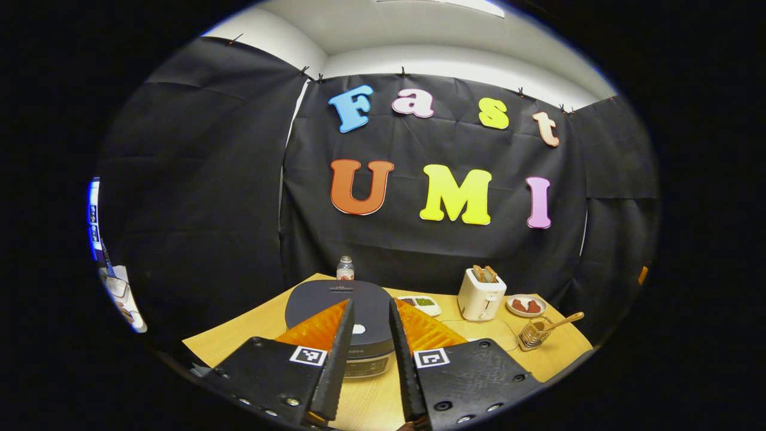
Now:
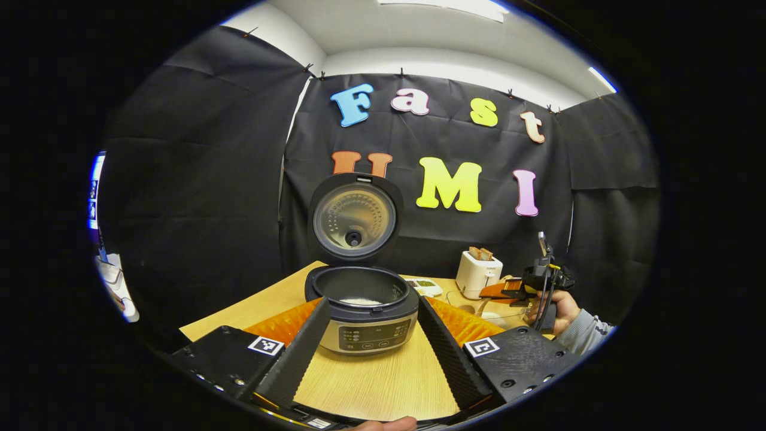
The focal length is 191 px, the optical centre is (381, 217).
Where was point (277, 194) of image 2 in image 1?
[277, 205]
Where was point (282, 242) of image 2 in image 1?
[283, 253]
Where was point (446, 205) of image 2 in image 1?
[452, 217]
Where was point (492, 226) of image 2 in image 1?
[502, 240]
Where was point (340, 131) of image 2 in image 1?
[339, 138]
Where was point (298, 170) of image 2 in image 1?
[297, 180]
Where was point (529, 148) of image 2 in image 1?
[543, 153]
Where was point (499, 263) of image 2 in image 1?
[502, 285]
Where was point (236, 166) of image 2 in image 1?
[232, 180]
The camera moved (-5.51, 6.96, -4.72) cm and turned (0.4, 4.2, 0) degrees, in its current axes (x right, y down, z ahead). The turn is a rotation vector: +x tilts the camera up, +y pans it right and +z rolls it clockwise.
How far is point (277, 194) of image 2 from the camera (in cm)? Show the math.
In image 1: (277, 205)
Lens distortion: too large to triangulate
Depth ~ 85.9 cm
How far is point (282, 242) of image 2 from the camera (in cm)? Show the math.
In image 1: (283, 253)
Lens distortion: too large to triangulate
Depth ~ 89.5 cm
